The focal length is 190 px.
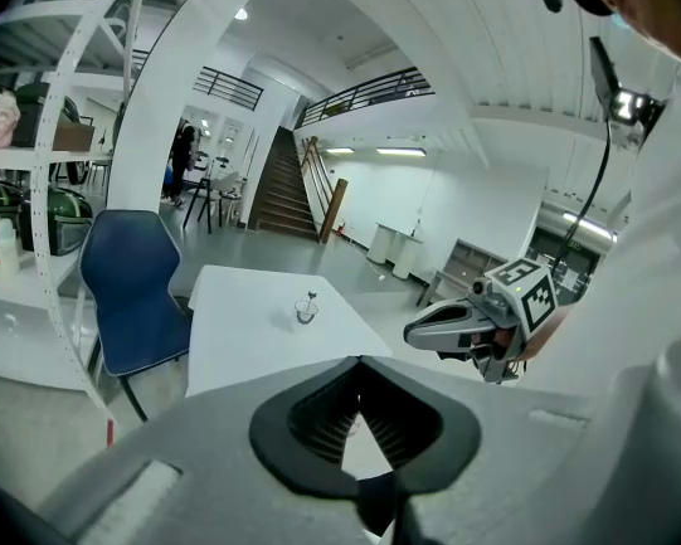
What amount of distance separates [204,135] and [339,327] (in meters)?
6.986

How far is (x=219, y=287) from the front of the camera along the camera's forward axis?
0.672 metres

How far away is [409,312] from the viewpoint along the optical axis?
266.9cm

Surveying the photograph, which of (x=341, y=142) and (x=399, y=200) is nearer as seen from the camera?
(x=399, y=200)

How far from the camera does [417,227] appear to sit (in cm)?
352.6

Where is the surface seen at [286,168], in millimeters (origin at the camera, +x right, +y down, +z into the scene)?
(-1421, -2632, 4419)

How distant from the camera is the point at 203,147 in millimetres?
4526

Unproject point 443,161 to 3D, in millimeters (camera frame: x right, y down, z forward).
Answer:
(2003, -2207, 3082)

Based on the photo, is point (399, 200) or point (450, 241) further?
point (399, 200)

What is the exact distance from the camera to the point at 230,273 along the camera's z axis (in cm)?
79.2

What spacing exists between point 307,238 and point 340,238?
1.263 metres

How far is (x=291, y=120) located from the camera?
565.9 centimetres

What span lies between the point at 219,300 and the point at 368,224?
167.61 inches

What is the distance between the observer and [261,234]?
2875 millimetres

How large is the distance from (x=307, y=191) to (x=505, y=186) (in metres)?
4.140

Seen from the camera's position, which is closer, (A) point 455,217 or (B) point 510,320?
(B) point 510,320

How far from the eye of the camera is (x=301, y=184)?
432.5cm

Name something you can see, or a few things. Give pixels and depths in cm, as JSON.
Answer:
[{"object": "cup", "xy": [305, 311], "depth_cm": 58.0}]
